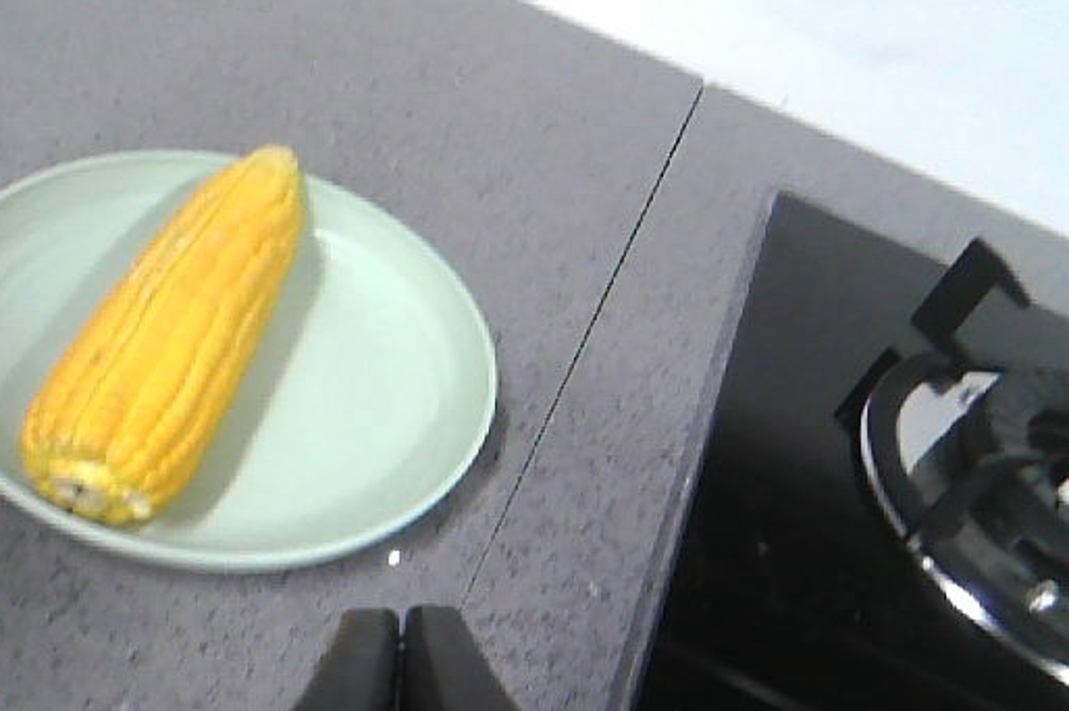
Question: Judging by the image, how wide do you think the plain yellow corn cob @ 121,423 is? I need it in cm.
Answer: 4.8 centimetres

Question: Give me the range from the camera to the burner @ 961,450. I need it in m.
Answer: 0.406 metres

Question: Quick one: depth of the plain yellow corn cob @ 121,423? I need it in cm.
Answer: 29.5 centimetres

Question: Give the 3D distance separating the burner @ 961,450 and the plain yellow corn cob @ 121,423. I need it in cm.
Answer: 32.0 centimetres

